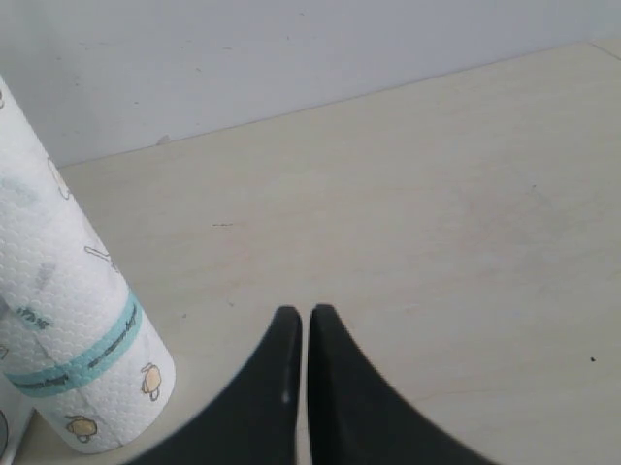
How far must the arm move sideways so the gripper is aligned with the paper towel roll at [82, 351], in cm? 12.4 cm to the left
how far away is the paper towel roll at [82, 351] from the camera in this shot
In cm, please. approx. 26.9 cm
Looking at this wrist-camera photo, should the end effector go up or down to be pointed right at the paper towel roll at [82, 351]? down
